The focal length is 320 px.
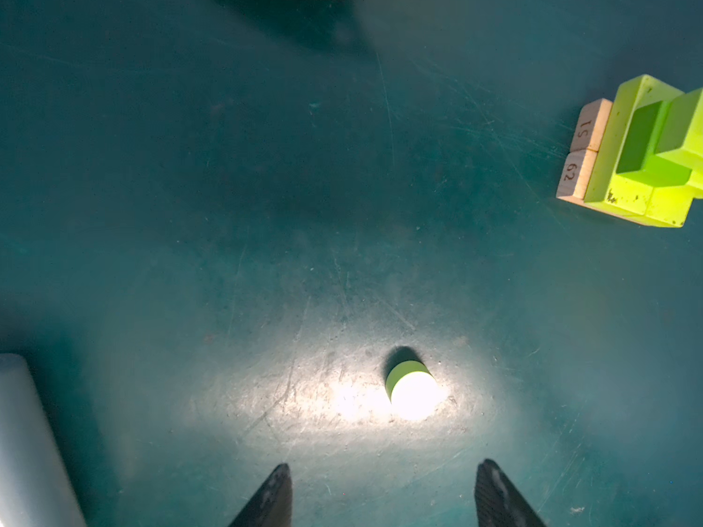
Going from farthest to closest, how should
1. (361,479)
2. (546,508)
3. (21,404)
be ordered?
(546,508) > (361,479) > (21,404)

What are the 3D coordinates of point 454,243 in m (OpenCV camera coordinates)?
(0.063, -0.011, 0.186)

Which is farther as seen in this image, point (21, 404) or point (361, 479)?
point (361, 479)

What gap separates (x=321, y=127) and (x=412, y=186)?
2.21 inches

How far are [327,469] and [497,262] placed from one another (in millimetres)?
165

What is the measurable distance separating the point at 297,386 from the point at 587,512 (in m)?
0.27

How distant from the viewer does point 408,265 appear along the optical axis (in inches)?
7.28

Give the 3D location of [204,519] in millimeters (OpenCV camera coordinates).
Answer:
(-89, 147, 193)

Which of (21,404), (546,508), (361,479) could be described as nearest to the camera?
(21,404)

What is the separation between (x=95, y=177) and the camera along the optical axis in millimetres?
163

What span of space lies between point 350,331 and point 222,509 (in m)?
0.13

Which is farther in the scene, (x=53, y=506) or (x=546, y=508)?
(x=546, y=508)

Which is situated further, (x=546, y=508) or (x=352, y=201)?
(x=546, y=508)

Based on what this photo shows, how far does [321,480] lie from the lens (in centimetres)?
19.9

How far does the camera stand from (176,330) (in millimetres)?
176

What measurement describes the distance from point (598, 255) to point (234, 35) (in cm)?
24.3

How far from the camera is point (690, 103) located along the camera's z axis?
4.94 inches

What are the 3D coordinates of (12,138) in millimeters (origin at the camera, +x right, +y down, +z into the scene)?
(-145, -50, 158)

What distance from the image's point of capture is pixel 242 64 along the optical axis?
0.532 feet

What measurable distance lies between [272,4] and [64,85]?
9.6 cm

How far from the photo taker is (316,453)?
19.6 centimetres

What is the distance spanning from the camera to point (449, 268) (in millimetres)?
188

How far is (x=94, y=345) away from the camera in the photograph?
0.569 feet
